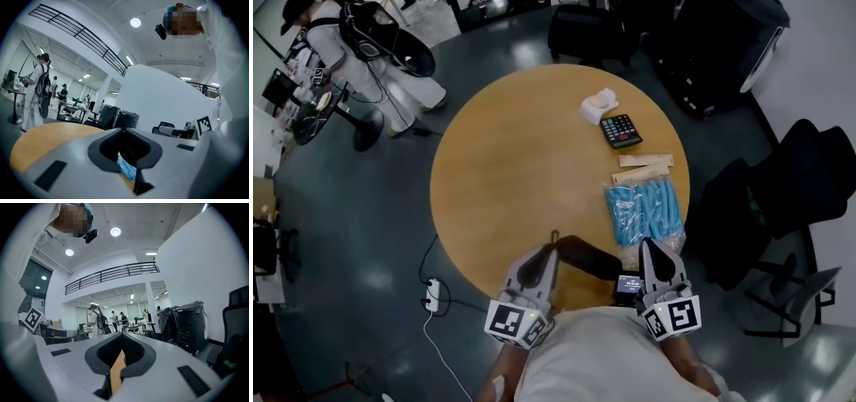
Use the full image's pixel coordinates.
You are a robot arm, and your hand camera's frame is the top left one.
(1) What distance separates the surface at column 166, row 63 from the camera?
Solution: 379.7 cm
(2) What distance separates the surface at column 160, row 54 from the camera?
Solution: 319.1 cm
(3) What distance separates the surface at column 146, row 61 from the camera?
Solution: 457.9 cm
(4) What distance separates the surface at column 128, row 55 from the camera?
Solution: 390.3 cm
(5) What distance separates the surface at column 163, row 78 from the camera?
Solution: 191.3 cm
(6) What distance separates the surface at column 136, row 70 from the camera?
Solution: 284.3 cm
